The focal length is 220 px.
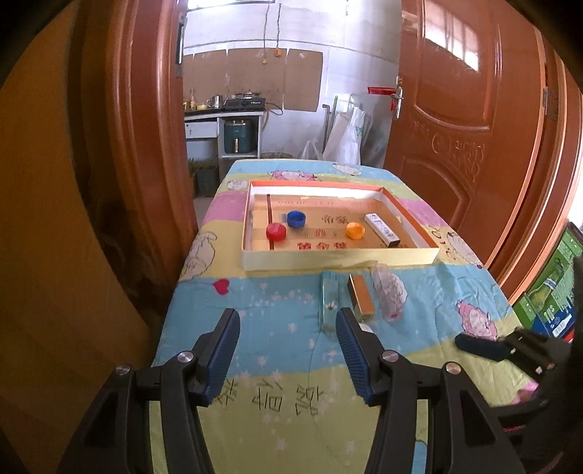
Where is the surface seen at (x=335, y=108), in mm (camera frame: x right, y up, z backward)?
(442, 1421, -1813)

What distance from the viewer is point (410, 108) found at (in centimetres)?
79.8

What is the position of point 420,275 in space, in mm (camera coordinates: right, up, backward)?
(197, -30, -295)

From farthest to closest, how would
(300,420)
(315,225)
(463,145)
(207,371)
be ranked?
(463,145), (315,225), (300,420), (207,371)

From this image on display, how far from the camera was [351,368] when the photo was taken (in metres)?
0.088

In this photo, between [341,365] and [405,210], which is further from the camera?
[405,210]

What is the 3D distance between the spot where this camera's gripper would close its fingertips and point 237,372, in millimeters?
99

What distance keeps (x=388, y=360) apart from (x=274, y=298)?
187mm

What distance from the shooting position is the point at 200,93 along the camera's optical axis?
1609mm

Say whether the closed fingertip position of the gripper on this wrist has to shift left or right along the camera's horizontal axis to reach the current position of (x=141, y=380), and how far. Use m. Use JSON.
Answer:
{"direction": "left", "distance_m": 0.057}

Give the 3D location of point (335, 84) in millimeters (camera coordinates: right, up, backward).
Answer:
(448, 1654, -1677)

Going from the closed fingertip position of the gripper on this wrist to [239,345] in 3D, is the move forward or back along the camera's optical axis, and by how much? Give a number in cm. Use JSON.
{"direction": "forward", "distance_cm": 7.1}

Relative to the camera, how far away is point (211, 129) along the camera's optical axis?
4.751 ft

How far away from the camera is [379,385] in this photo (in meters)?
0.065

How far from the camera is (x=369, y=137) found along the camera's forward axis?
1.555 m

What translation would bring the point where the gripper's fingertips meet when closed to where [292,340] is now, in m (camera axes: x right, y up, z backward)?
(0.003, -0.050, -0.081)

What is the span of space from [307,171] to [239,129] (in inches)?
51.99

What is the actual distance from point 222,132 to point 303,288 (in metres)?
1.726

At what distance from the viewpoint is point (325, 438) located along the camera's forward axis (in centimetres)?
13.6

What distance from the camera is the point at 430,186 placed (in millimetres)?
785

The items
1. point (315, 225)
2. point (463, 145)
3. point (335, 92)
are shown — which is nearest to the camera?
point (315, 225)

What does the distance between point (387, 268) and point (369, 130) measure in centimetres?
170.5

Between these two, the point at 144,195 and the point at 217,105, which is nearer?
the point at 144,195

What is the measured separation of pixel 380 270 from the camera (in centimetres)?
27.5

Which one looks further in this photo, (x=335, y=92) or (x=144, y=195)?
(x=335, y=92)

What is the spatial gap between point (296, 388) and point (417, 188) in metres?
1.001

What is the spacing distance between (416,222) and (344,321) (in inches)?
13.25
